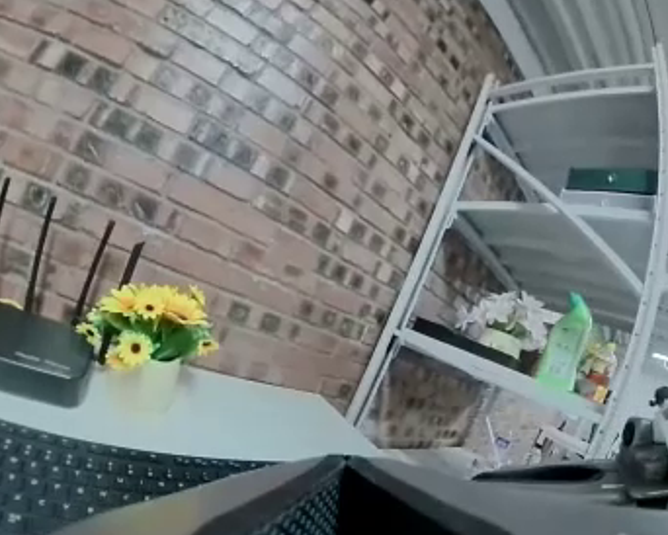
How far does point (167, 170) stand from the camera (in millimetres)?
517

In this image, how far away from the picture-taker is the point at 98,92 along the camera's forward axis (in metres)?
0.427

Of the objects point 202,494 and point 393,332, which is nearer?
point 202,494

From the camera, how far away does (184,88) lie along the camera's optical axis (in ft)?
1.673

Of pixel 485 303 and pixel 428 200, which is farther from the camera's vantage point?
pixel 428 200

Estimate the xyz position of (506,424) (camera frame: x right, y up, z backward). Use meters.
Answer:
(1.163, -1.024, -1.613)

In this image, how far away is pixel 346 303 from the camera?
0.777m

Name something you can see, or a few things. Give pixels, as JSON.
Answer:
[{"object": "black keyboard", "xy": [53, 477]}]

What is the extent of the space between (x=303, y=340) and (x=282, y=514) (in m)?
0.674

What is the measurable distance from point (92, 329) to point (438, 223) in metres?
0.837

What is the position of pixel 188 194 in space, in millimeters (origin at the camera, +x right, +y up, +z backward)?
(-281, 147, -543)

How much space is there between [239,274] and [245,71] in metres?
0.434

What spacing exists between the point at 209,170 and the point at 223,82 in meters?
0.188

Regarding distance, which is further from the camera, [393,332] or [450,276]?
[450,276]

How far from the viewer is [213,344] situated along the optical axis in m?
0.397

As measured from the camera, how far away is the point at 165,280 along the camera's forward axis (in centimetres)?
53.5

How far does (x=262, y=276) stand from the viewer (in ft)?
2.114

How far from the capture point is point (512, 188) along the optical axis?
1.189m
